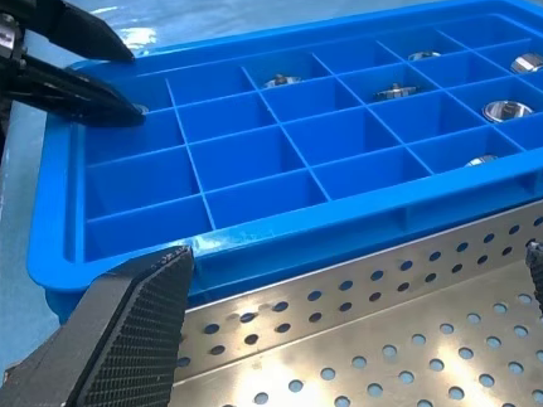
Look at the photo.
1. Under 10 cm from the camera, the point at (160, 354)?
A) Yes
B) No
A
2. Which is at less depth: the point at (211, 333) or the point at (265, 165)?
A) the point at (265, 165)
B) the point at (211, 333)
B
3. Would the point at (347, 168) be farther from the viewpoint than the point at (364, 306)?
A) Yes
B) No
A
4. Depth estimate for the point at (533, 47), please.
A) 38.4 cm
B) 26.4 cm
A
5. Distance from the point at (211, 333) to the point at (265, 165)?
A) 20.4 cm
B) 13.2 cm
B
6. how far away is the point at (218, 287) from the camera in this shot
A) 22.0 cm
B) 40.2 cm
A
